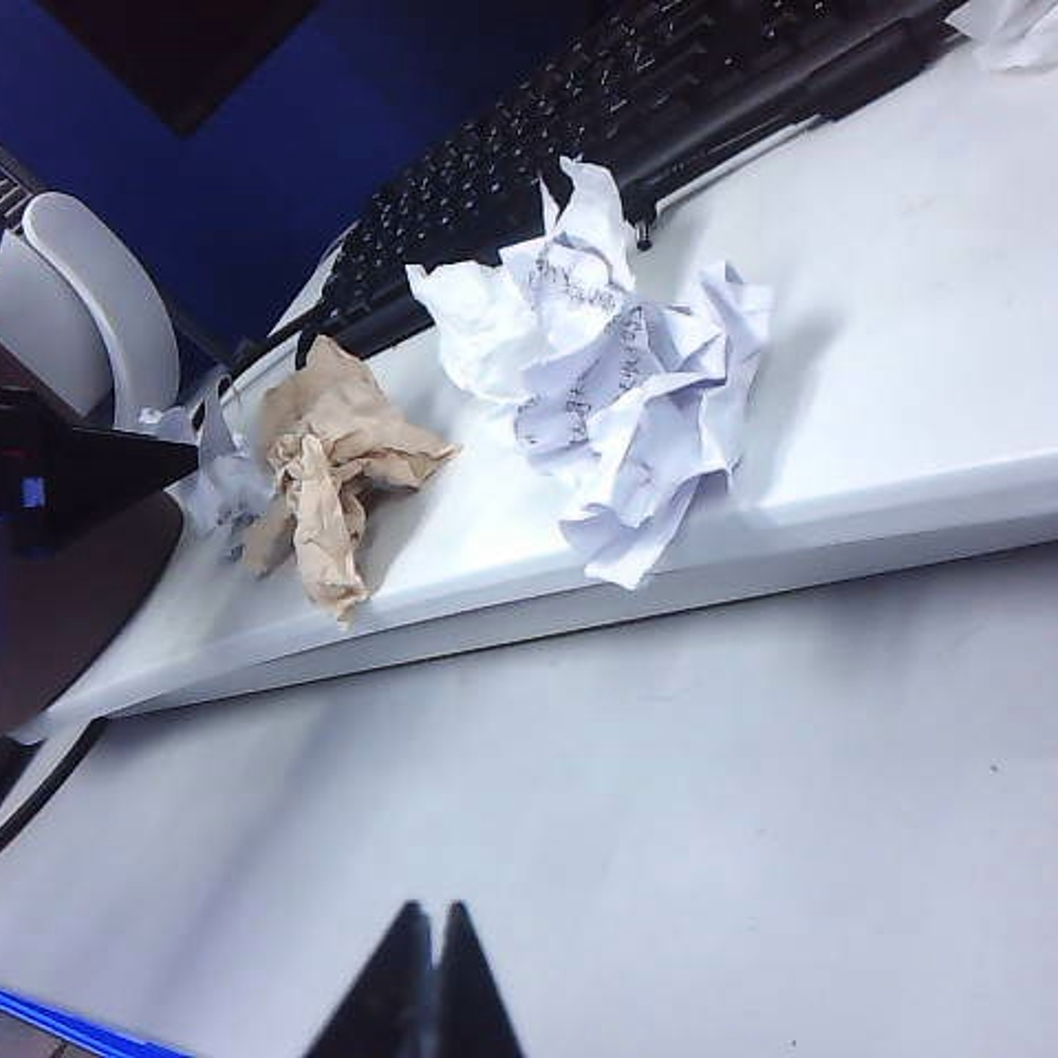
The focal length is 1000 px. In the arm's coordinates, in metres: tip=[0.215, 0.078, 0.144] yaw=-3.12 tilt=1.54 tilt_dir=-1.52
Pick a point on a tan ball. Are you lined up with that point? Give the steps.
Tan ball: at (336, 477)
Spot straight below the gripper: below the picture
Error right in the picture ≈ -0.112 m
Error up in the picture ≈ 0.242 m
Picture right, in the arm's axes = (cos(yaw), sin(yaw)) = (cos(-3.12), sin(-3.12)) = (-1.000, -0.022)
Picture up, in the arm's axes = (-sin(yaw), cos(yaw)) = (0.022, -1.000)
Move = error right × picture right + error up × picture up = -0.112 × (-1.000, -0.022) + 0.242 × (0.022, -1.000) = (0.117, -0.240) m
New position = tip + move = (0.215, 0.078) + (0.117, -0.240) = (0.332, -0.162) m
Distance to move = √(0.117² + (-0.240)²) = 0.267 m
Lined up (within 0.02 m)? 0.267 ≥ 0.02, so no
